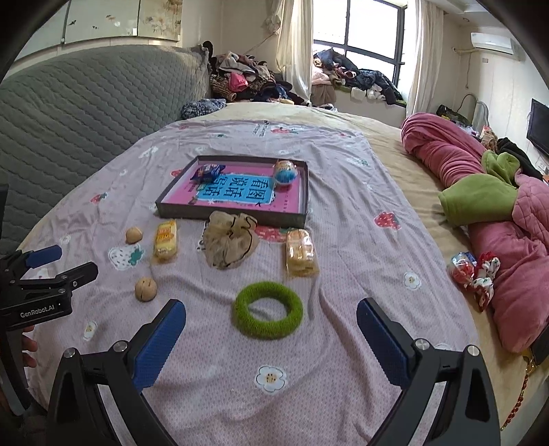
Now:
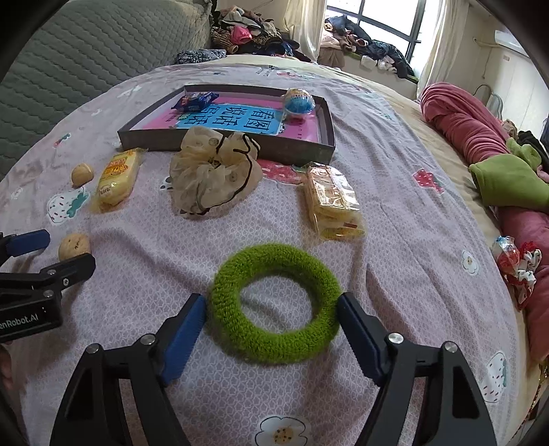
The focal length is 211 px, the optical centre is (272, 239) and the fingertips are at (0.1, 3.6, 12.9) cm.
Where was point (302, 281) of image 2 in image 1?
[280, 299]
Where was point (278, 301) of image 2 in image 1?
[268, 308]
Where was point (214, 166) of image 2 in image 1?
[230, 236]
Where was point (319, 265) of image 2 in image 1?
[289, 291]
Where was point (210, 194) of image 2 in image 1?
[230, 255]
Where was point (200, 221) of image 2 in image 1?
[225, 270]
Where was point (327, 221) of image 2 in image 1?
[295, 267]
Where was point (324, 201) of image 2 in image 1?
[292, 256]
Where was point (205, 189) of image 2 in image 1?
[227, 251]
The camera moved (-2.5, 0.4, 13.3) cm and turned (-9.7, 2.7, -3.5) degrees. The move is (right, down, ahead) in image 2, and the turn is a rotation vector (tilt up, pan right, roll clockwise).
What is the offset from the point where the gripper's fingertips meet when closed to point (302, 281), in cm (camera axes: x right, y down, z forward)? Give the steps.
Match in image 1: (280, 299)
Lens distortion: small
Without the rotation = (280, 299) rotated by (9.7, -2.7, 3.5) degrees = (267, 262)
Disparity in x = 267 - 302 = -35 px
Pixels from centre = 267 - 272 = -5 px
Depth = (focal length * move right - pixels from centre * move ahead) / disparity = (211 * (-2.5) - (-5) * 13.3) / (-35) = (-527.5 - (-66.5)) / (-35) = -461 / (-35) = 13.2 cm
Right of the camera = (x - centre x) * depth / focal length = (302 - 272) * 13.2 / 211 = 1.9 cm
Down from the camera = (y - centre y) * depth / focal length = (281 - 239) * 13.2 / 211 = 2.6 cm
From the fingertips = (right, down, depth) - fingertips = (1.9, 2.6, 13.2) - (0.1, 3.6, 12.9) = (1.8, -1.0, 0.3) cm
Between the fingers? maybe
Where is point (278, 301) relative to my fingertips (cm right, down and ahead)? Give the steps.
Match in image 1: (268, 308)
Lens distortion: too large to triangulate
Depth by eye ≈ 12.5 cm
Right of the camera = (x - centre x) * depth / focal length = (278 - 272) * 12.5 / 211 = 0.4 cm
Down from the camera = (y - centre y) * depth / focal length = (301 - 239) * 12.5 / 211 = 3.7 cm
From the fingertips = (right, down, depth) - fingertips = (0.4, 3.7, 12.5) - (0.1, 3.6, 12.9) = (0.3, 0.1, -0.4) cm
Between the fingers? yes
